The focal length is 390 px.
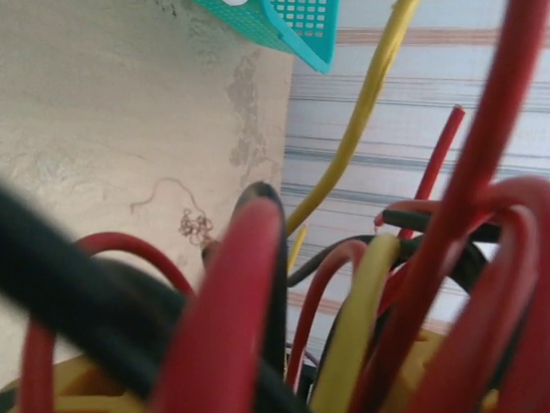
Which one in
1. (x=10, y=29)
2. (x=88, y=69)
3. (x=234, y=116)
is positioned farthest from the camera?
(x=234, y=116)

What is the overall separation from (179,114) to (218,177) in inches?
4.55

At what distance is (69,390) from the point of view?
6.5 cm

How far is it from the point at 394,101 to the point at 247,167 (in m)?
0.32

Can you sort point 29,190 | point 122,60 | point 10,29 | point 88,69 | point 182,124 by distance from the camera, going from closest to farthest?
point 10,29 → point 29,190 → point 88,69 → point 122,60 → point 182,124

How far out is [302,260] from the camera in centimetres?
80.1

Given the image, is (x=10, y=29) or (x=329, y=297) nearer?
(x=10, y=29)

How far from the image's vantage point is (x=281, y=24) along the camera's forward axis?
328 millimetres

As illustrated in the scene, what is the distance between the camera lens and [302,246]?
2.613 feet

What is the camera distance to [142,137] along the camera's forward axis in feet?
1.12

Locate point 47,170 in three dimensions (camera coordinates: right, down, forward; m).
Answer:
(-0.151, -0.024, 0.257)

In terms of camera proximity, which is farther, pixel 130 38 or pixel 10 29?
pixel 130 38

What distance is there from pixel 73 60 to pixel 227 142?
249mm

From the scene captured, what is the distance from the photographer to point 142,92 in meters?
0.33

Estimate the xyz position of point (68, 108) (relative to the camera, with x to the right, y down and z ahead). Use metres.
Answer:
(-0.142, -0.067, 0.265)

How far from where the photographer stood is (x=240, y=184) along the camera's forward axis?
1.819 ft

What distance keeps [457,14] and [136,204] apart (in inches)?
24.84

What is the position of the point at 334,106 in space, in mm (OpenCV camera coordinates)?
(114, -192, 745)

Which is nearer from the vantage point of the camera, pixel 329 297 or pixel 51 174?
pixel 51 174

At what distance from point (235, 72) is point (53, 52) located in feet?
0.89

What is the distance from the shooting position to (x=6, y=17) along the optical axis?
216mm

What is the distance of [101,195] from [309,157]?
1.691 ft

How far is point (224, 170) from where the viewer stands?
500 millimetres
